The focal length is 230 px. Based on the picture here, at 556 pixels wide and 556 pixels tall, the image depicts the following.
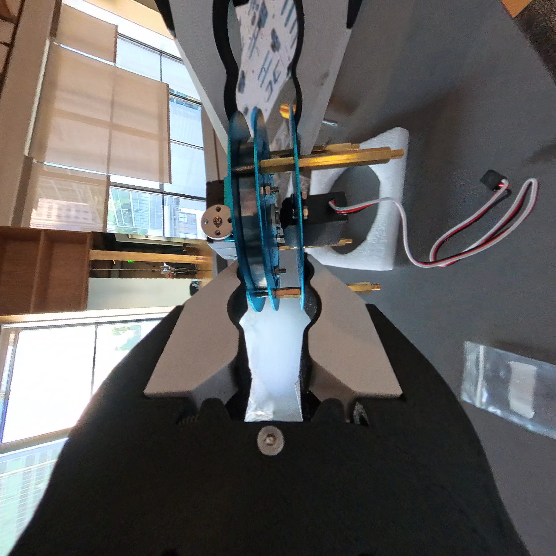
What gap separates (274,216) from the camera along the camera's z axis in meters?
0.14

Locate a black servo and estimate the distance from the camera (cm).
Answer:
[316, 216], 14.3 cm

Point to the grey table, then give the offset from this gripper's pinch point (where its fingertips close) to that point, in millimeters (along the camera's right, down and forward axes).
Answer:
(451, 301), offset (123, 31, 13)

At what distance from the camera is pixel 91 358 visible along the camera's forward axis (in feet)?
9.43

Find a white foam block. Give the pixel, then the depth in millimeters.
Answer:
(382,210), 203 millimeters

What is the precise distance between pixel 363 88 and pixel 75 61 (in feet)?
19.63

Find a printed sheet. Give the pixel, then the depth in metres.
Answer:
(268, 54), 0.406 metres

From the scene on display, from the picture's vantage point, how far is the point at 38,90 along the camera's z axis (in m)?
3.31

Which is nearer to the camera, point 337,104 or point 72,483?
point 72,483

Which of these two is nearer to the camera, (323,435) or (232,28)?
(323,435)

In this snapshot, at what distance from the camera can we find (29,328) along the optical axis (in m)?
2.69

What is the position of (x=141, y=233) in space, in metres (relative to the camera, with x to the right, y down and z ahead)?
(-2.098, -0.684, 3.592)

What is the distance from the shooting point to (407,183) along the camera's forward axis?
194mm

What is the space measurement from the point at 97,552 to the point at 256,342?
0.44m

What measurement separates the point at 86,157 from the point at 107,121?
0.82 m

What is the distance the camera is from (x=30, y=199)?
2947 millimetres

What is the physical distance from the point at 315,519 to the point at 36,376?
12.640 feet

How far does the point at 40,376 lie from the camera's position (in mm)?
2605

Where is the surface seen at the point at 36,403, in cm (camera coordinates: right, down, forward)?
(-261.5, 136.0, 252.7)

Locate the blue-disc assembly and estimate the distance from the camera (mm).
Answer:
[264,216], 116 mm

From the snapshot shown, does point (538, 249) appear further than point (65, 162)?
No

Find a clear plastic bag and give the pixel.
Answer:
(508, 388)

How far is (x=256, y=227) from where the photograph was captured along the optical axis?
111mm
